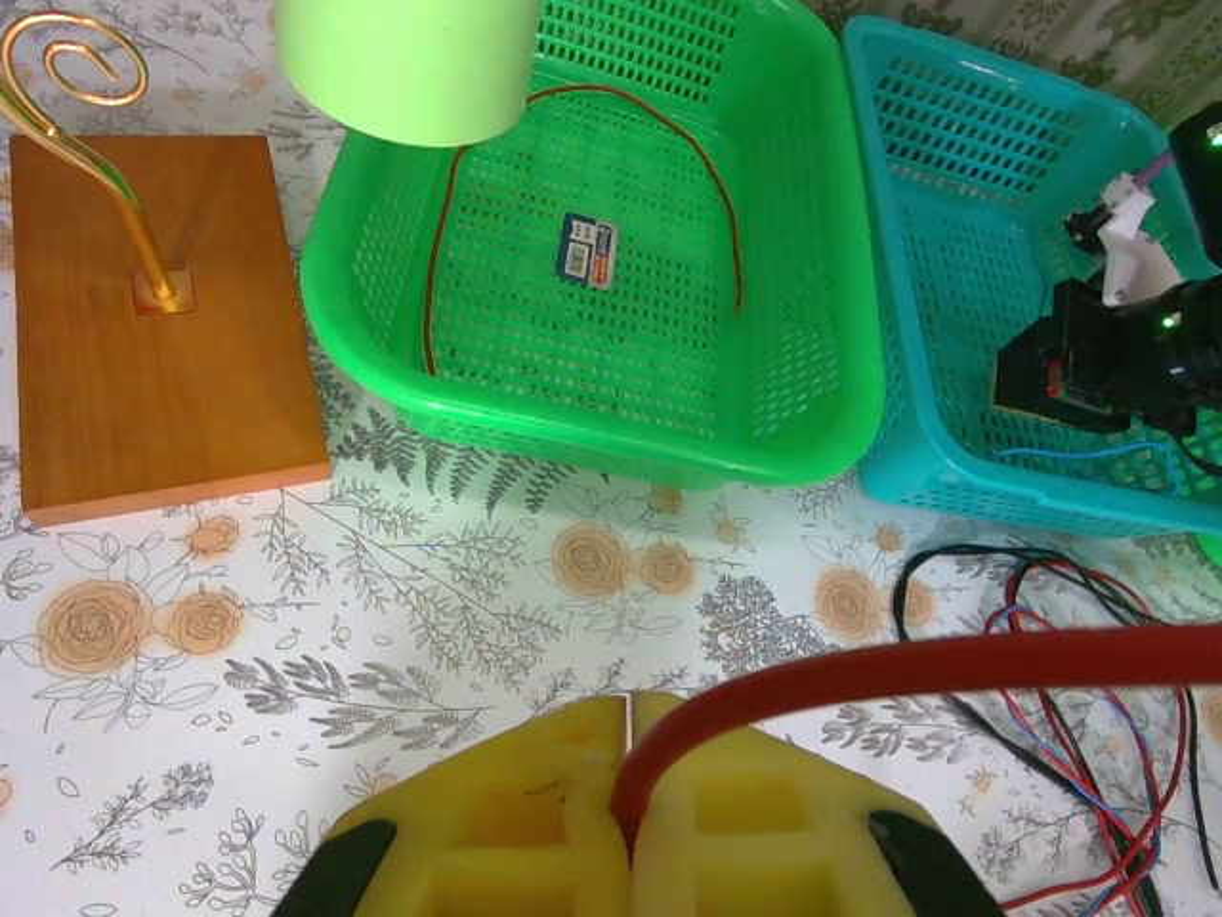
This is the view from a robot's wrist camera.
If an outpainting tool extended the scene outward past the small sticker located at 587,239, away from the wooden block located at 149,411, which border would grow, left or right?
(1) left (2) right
2
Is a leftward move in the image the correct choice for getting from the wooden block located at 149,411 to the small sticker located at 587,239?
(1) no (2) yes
1
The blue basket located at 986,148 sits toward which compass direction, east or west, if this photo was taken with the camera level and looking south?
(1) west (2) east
1
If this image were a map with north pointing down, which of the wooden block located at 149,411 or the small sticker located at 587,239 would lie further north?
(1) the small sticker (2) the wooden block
2
